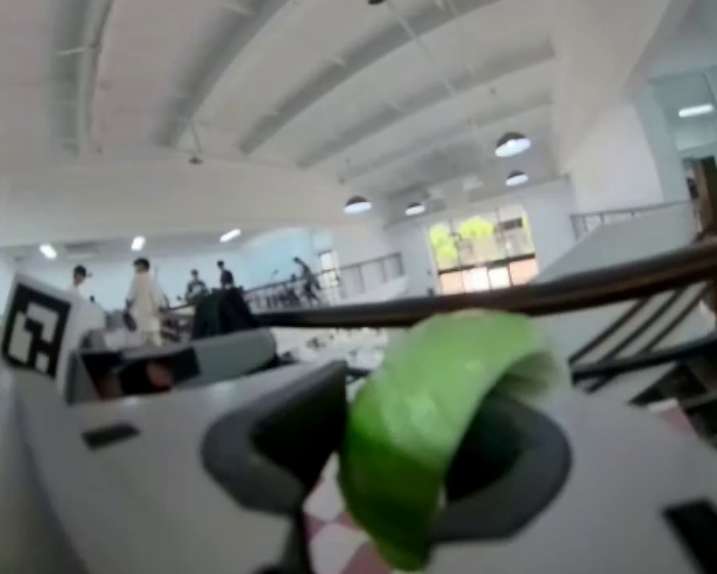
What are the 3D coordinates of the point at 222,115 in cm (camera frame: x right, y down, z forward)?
(-219.2, -254.6, 306.7)

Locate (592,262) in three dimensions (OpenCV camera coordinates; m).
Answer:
(1.726, -0.113, 1.381)

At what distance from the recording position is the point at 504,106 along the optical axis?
364.6cm

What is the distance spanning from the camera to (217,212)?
4189 millimetres

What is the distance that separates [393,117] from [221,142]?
3248mm

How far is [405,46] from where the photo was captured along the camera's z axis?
2250 millimetres

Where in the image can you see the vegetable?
[426,430]

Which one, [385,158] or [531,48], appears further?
[385,158]

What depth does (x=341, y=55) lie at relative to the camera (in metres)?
2.361

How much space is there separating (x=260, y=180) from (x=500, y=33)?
4.922m

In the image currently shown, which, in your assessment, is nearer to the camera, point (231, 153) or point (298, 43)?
point (298, 43)

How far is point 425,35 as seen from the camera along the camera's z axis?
6.386ft

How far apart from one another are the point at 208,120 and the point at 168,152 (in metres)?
0.954

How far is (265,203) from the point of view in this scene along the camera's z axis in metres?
4.757

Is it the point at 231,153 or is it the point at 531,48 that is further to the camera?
the point at 231,153

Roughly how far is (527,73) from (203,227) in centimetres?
624.6

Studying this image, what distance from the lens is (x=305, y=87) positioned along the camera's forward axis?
2.920 metres

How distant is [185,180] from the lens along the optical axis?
3716 millimetres
